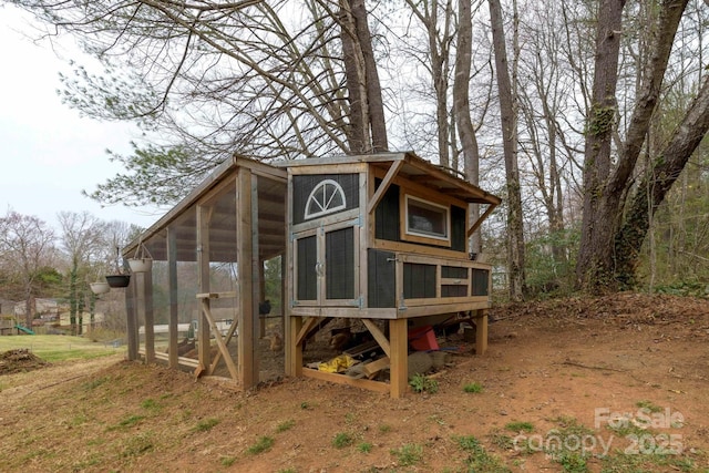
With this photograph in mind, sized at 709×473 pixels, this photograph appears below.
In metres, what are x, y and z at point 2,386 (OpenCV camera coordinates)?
(-6.52, 2.77, 6.89)

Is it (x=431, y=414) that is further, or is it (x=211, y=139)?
(x=211, y=139)

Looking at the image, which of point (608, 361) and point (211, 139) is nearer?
point (608, 361)

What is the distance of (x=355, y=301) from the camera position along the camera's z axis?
13.1ft

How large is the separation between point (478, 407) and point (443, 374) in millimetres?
974

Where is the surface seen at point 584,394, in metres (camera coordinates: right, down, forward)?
(2.06, 1.42, 3.34)

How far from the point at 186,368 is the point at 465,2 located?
9942 mm

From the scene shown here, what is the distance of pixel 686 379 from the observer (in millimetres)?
3545

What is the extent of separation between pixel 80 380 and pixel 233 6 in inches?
256

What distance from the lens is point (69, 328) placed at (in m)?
24.6

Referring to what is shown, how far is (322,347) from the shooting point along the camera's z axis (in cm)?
638

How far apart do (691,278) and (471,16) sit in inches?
304

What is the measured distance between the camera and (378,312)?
3799 mm

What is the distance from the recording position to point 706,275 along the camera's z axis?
8.04 metres

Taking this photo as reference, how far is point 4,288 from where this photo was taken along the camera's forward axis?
82.9ft

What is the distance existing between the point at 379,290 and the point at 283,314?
1.84m

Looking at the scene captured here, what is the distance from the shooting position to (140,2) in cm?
464

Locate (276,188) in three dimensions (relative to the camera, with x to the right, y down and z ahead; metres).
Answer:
(-1.05, -0.64, 4.98)

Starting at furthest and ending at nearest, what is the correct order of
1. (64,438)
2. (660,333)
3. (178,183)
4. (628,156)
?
1. (178,183)
2. (628,156)
3. (660,333)
4. (64,438)

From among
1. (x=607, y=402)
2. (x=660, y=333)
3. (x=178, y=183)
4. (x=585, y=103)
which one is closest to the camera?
(x=607, y=402)

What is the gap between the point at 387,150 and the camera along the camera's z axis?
730 cm

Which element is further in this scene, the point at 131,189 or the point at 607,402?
the point at 131,189

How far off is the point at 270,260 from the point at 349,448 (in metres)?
2.83
